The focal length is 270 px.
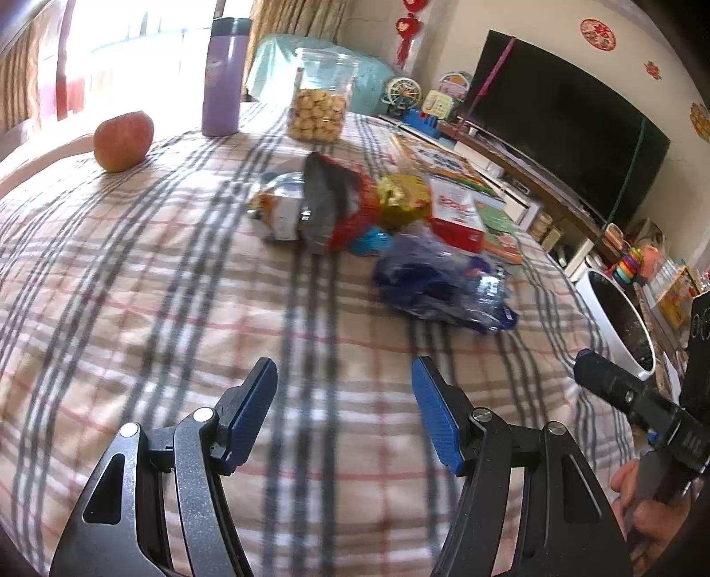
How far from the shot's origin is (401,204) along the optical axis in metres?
0.21

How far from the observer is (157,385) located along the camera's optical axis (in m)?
0.11

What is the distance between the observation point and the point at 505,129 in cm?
118.8

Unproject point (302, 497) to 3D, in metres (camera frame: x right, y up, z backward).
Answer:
(-0.018, -0.092, -0.097)

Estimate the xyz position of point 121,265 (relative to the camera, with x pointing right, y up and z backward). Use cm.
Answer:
(-15.6, 1.9, -14.8)

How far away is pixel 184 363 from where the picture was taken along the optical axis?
0.413ft

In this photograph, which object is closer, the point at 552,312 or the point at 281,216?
the point at 281,216

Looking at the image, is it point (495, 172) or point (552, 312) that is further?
point (495, 172)

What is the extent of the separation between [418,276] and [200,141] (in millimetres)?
367

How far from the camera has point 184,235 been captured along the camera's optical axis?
0.580 feet

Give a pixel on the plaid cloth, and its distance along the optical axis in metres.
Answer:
[133,311], 0.133 metres

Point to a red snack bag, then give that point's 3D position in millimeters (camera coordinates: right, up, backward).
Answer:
[342, 204], at (0, 49, -150)

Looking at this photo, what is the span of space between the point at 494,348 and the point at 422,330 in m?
0.06

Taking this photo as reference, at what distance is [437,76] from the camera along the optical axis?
1456 mm

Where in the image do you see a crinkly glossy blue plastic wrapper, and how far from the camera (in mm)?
(439, 284), 147 mm

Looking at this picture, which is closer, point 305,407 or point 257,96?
point 305,407

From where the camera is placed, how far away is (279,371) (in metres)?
0.14

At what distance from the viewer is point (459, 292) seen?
0.503 ft

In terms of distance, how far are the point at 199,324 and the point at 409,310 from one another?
0.12 metres

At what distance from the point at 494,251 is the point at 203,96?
435 mm
